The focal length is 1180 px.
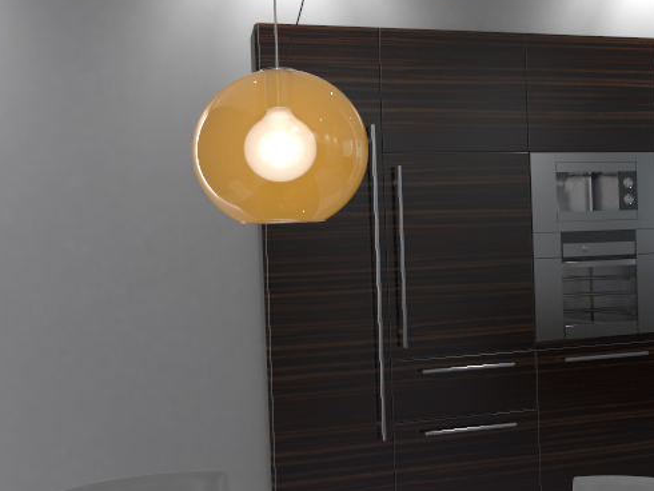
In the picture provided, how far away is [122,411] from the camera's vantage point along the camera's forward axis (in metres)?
5.28

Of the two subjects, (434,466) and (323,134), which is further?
(434,466)

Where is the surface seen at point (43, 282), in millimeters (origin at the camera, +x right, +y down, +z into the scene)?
(-1225, 160, 5166)

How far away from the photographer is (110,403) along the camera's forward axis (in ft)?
17.3

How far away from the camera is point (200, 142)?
2.32 metres

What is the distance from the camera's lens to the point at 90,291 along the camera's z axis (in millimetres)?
5238

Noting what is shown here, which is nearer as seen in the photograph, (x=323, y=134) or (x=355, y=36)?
(x=323, y=134)

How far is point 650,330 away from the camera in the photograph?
6190 mm

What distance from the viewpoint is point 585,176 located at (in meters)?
6.37

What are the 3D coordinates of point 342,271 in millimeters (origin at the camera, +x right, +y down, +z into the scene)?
(73, 123, 5584)

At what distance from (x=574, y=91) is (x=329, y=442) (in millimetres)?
2184

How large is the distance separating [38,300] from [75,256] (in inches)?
9.8

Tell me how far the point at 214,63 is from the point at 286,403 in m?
1.60

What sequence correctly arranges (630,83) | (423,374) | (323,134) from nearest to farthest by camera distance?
(323,134) < (423,374) < (630,83)

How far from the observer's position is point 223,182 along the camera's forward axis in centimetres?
230

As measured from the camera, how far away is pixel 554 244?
599 cm

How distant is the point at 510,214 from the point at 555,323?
61cm

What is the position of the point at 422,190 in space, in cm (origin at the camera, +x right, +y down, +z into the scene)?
(46, -27, 574)

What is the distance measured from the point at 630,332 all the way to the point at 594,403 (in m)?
0.42

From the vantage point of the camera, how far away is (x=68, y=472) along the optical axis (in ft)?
17.0

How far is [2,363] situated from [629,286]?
3.16 meters

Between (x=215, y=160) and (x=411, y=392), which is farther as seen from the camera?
(x=411, y=392)

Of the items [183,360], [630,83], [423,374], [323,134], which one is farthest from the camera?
[630,83]
